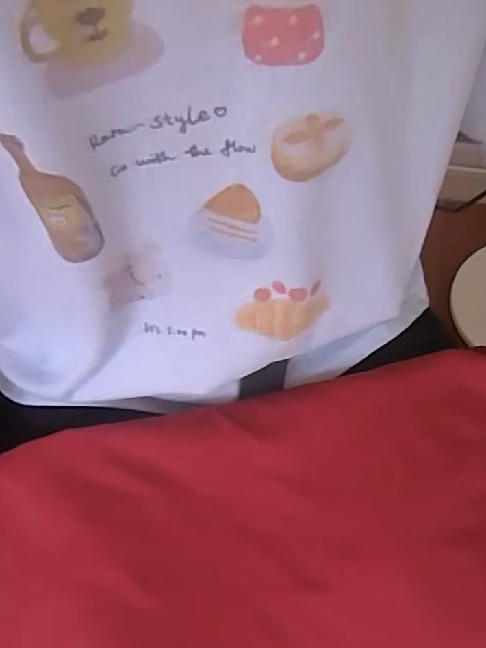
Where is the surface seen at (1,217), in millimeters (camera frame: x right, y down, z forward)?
(-103, -43, 263)

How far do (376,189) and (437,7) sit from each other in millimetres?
74

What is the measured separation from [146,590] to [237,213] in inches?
9.01

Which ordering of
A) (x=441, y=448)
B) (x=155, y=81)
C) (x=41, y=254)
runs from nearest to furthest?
(x=155, y=81) < (x=41, y=254) < (x=441, y=448)

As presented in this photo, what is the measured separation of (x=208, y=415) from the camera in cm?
35.7

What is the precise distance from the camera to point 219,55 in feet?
0.683

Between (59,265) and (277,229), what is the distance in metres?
0.110

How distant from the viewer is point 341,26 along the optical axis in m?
0.198

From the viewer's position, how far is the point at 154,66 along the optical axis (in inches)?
8.35

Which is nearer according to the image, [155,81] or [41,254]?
[155,81]

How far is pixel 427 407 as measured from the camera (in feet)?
1.101

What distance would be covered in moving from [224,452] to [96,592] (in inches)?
4.48

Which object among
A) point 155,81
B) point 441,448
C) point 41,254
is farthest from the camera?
point 441,448

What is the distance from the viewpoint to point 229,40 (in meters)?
0.204

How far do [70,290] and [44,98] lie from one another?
0.361 ft

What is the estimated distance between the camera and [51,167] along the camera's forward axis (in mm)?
225

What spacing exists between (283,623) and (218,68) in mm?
290

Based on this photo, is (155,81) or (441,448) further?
(441,448)

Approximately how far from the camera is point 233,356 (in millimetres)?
312

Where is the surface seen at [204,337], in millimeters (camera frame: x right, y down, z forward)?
(-18, 12, 313)

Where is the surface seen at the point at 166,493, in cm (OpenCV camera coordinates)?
(-4.5, 11.3, 33.9)

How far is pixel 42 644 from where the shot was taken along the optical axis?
320 mm
